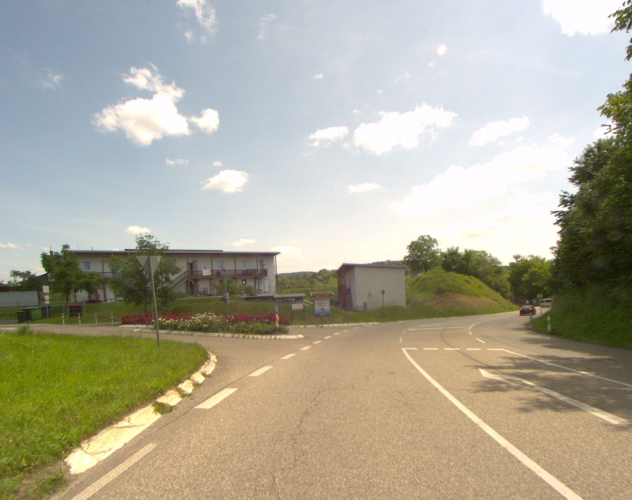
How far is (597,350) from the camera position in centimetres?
1397

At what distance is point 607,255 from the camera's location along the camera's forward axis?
21.6m

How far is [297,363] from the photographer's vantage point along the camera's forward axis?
11.4 metres

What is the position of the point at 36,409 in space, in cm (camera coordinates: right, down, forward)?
(-439, 249, 569)

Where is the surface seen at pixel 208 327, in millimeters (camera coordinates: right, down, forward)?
(-6351, 4663, 22294)

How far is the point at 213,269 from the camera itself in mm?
59461

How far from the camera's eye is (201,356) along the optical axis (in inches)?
431

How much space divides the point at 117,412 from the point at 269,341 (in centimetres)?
1452

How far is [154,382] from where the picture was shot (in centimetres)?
729

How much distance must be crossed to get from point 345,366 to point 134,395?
18.9 feet

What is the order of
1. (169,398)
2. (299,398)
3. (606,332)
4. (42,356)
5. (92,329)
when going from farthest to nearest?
(92,329), (606,332), (42,356), (299,398), (169,398)

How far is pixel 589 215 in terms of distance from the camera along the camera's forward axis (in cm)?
2055

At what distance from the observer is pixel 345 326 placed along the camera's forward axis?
31125 millimetres

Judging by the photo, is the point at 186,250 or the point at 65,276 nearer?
the point at 65,276

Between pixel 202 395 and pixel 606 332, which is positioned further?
pixel 606 332

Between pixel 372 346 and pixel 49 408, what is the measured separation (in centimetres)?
1312

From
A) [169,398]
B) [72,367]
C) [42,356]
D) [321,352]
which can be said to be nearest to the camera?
[169,398]

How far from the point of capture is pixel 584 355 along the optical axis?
491 inches

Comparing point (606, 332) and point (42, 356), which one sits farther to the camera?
point (606, 332)

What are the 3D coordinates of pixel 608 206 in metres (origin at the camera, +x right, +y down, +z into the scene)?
(14.56, -2.04, 19.77)

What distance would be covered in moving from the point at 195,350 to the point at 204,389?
576cm

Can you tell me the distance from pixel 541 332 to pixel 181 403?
2504 centimetres

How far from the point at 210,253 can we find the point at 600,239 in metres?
48.6
